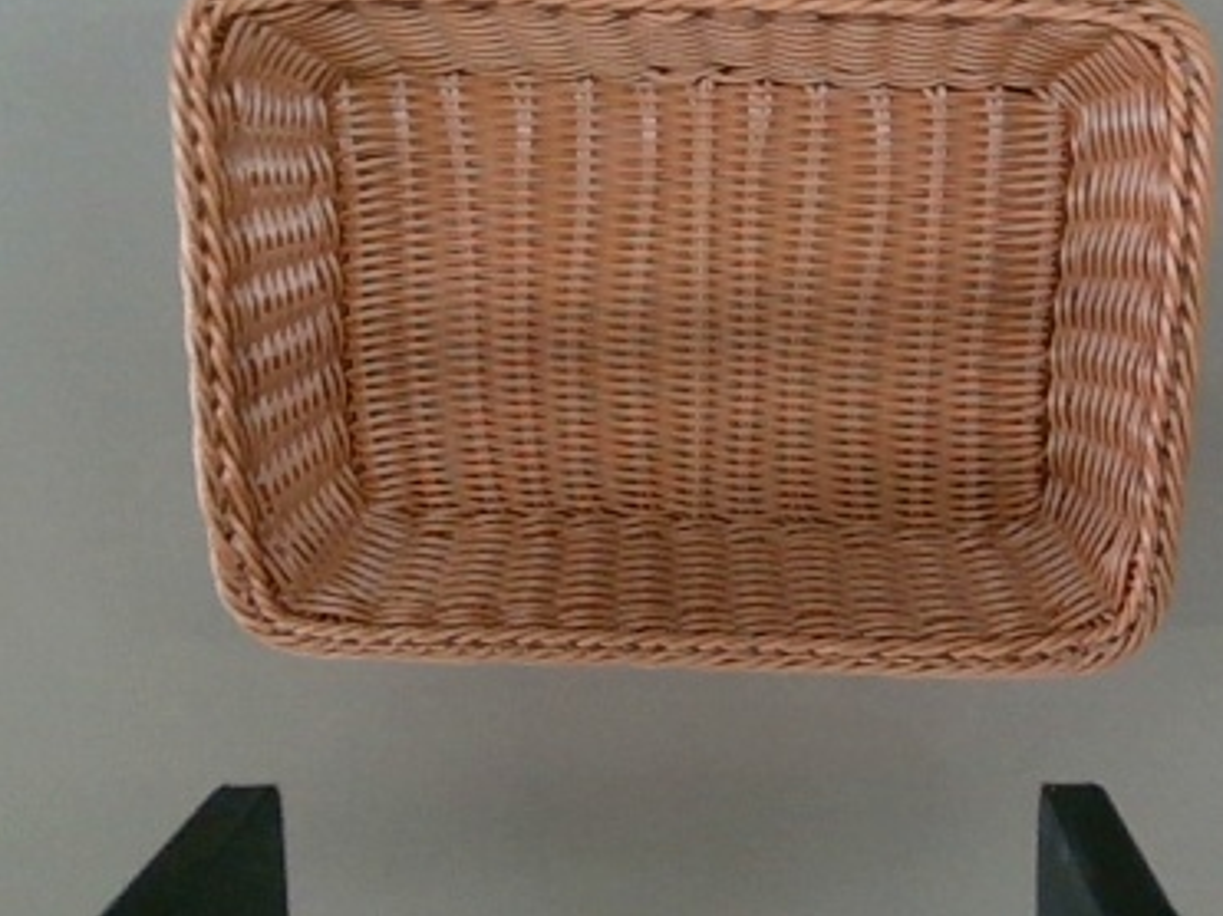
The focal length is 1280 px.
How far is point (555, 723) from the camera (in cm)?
53.4
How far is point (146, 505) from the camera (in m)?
0.513
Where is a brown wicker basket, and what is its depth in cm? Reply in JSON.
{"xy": [657, 314], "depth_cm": 49.1}
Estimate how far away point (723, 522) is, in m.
0.509
